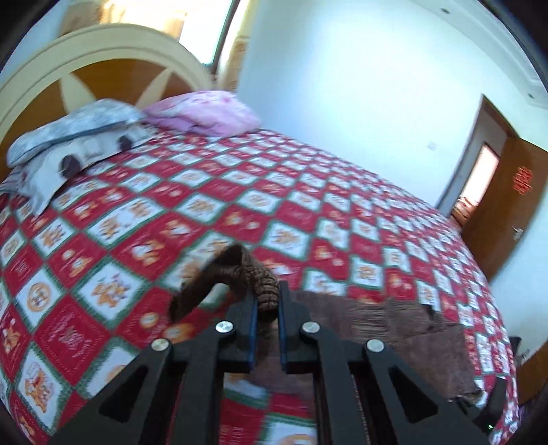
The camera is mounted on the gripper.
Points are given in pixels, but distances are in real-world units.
Distance (pixel <341, 89>, pixel <365, 244>): 1.812 meters
pixel <401, 178> camera distance: 1.815 meters
the quilted bedspread located at <308, 219> z distance from camera: 0.487 meters
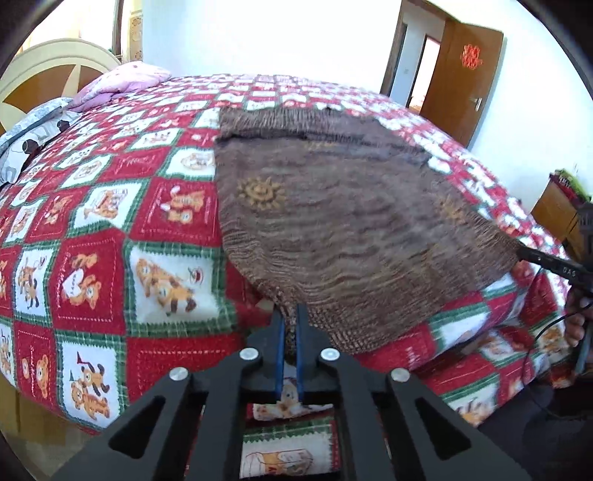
Distance (pixel <335, 283>, the sweater located at <352, 221>): 0.075 meters
pixel <225, 258> camera distance: 0.173 meters
pixel <278, 100> z distance from camera: 0.528 meters
